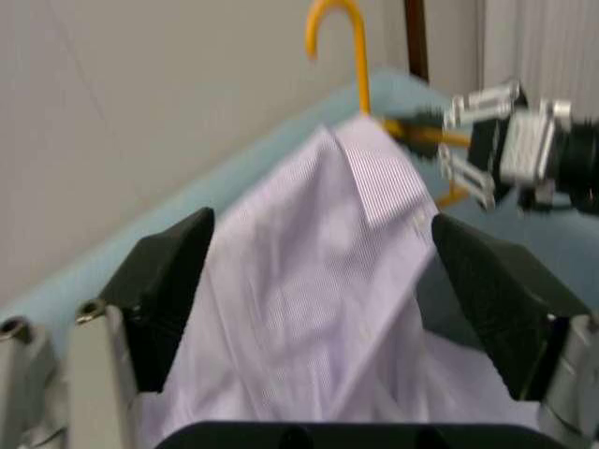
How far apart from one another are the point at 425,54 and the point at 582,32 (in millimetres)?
451

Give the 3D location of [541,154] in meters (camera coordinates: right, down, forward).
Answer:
(0.198, -0.043, 0.247)

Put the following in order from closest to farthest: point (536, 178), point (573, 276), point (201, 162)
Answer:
point (536, 178) < point (573, 276) < point (201, 162)

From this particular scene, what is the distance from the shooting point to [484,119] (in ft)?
0.958

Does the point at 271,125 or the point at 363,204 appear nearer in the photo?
the point at 363,204

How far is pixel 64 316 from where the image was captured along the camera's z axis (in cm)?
51.8

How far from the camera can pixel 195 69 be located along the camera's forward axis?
2.140 ft

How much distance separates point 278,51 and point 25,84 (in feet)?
1.602

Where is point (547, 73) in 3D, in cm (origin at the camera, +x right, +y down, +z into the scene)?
(76.5, -35.0, 93.5)

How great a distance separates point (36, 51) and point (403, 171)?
2.045 ft

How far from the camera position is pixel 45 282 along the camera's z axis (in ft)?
1.973

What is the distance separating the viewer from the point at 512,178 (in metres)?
0.265

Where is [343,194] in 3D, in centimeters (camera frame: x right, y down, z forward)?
(4.3, -2.2, 28.4)

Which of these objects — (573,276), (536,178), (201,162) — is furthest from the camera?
(201,162)

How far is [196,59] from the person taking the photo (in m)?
0.648

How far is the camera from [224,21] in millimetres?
659

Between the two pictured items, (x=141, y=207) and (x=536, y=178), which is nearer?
(x=536, y=178)

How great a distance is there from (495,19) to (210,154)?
0.960m

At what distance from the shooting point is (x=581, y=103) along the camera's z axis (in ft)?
2.997

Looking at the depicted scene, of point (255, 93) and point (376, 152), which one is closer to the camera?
point (376, 152)

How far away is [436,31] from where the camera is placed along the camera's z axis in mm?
987

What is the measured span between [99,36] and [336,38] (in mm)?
537

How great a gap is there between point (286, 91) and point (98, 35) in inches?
15.65
